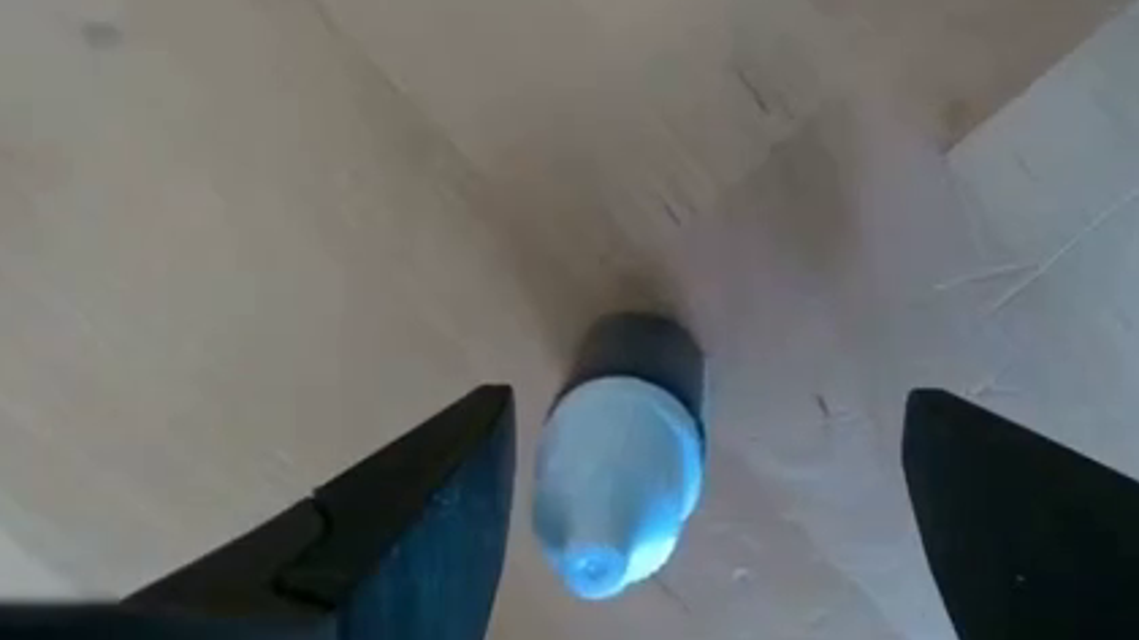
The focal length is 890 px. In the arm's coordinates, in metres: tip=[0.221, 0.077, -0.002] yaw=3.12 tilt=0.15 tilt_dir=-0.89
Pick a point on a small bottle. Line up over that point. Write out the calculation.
Small bottle: at (625, 432)
Spot straight below the gripper: (720, 425)
Gap right in the image ≈ -0.010 m
Gap up in the image ≈ 0.007 m
Image right, in the arm's axes = (cos(yaw), sin(yaw)) = (cos(3.12), sin(3.12)) = (-1.000, 0.022)
Image up, in the arm's axes = (-sin(yaw), cos(yaw)) = (-0.022, -1.000)
Move = gap right × image right + gap up × image up = -0.010 × (-1.000, 0.022) + 0.007 × (-0.022, -1.000) = (0.010, -0.007) m
New position = tip + move = (0.221, 0.077) + (0.010, -0.007) = (0.231, 0.070) m
Distance to move = √(0.010² + (-0.007)²) = 0.012 m
Lined up already (within 0.02 m)? 0.012 < 0.02, so yes
